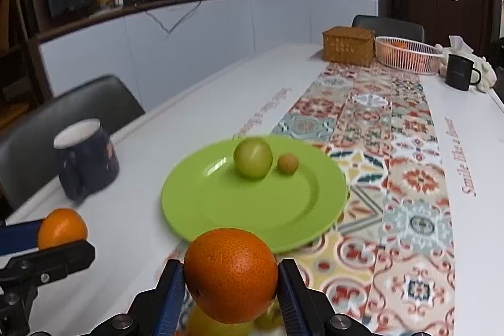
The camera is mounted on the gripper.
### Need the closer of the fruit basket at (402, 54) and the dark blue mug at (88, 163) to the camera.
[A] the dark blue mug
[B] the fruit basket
[A] the dark blue mug

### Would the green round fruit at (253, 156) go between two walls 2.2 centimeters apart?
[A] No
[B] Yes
[A] No

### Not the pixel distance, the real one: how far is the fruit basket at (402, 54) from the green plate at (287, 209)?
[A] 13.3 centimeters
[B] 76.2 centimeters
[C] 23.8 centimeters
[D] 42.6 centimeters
[B] 76.2 centimeters

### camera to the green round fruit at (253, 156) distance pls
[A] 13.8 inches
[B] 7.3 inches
[A] 13.8 inches

